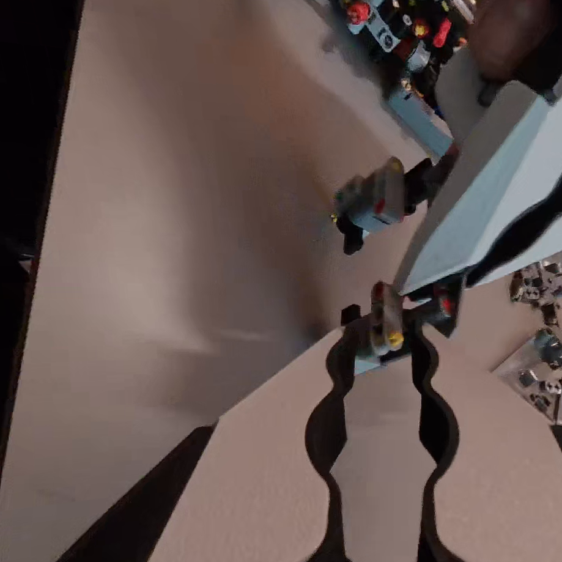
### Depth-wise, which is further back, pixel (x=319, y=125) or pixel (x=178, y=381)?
pixel (x=319, y=125)

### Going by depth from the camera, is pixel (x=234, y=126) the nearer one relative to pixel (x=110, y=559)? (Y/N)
N

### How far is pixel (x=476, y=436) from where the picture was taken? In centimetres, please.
roughly 8.2cm

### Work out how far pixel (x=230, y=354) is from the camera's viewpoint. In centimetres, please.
roughly 16.4cm

